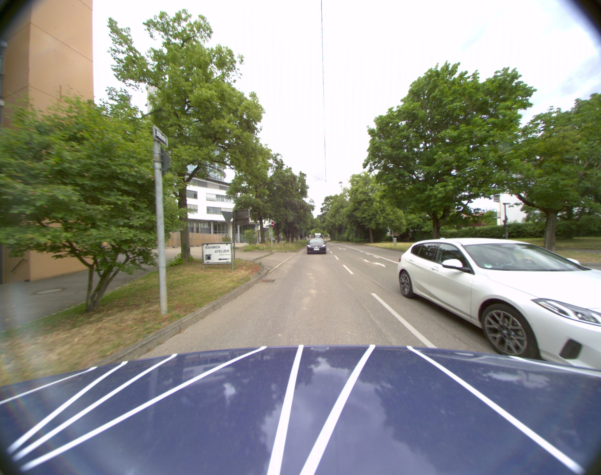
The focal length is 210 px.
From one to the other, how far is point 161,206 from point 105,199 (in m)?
0.95

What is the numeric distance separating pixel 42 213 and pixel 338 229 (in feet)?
203

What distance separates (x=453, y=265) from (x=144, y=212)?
5991mm

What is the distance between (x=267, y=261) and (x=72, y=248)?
11.5 m

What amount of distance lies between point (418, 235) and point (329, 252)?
99.6ft

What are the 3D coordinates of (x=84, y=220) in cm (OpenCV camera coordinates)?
(-344, -31, 335)

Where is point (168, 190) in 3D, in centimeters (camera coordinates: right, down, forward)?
(-269, -99, 425)

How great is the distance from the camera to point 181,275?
7.95 meters

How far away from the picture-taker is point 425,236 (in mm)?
42848

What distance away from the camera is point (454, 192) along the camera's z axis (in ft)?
48.9

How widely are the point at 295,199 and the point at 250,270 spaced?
20579 mm

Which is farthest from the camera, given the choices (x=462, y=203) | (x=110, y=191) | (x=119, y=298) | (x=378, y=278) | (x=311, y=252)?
(x=311, y=252)

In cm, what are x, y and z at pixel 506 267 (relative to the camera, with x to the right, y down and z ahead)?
(366, 50, 378)

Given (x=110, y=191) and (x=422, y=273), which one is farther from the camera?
(x=422, y=273)

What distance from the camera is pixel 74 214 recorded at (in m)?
3.22

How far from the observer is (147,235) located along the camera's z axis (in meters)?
4.24

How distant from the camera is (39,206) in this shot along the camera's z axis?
9.11ft

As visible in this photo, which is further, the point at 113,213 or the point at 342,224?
the point at 342,224

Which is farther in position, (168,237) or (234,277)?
(234,277)

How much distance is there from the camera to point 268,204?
22.8m

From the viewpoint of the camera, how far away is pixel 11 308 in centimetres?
565

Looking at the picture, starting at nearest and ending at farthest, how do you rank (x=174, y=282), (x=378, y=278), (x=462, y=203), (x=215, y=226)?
(x=174, y=282) < (x=378, y=278) < (x=462, y=203) < (x=215, y=226)

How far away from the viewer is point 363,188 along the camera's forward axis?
3562 centimetres
